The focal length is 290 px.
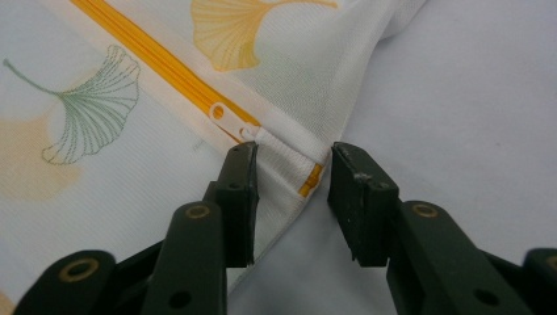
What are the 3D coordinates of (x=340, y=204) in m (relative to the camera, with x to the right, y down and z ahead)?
(0.019, 0.014, 0.086)

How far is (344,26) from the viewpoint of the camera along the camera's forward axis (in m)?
0.10

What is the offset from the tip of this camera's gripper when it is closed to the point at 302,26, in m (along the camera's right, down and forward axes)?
(0.002, -0.062, 0.008)

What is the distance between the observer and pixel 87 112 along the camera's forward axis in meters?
0.12

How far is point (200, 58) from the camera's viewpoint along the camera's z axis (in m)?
0.12

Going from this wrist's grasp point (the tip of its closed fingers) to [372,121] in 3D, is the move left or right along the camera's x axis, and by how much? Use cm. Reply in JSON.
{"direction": "right", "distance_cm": 3.0}

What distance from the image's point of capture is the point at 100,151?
0.12 m

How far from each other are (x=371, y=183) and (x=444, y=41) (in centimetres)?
9.2

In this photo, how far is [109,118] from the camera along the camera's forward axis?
0.12 meters

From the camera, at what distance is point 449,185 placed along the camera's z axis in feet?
0.35

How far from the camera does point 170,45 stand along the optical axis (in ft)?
0.41

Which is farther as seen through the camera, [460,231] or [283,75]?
[283,75]

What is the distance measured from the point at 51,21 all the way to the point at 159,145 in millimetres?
83

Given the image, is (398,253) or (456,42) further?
(456,42)

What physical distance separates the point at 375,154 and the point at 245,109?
0.05 meters

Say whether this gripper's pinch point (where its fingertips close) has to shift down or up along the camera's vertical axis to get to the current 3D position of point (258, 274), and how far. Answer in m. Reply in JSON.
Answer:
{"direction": "down", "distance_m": 0.037}

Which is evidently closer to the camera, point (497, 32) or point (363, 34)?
point (363, 34)

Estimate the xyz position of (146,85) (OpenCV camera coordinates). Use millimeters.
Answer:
(-57, -31, 123)

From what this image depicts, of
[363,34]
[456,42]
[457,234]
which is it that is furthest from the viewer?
[456,42]

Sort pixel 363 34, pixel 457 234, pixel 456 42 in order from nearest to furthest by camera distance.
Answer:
pixel 457 234 → pixel 363 34 → pixel 456 42

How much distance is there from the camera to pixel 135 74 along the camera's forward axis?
0.12 m

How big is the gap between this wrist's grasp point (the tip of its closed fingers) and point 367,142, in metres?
0.03

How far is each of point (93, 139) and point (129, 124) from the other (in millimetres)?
16

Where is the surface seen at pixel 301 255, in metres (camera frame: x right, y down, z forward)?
(0.009, 0.036, 0.105)

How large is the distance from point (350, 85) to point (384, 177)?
0.129 ft

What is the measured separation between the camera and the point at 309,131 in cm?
9.6
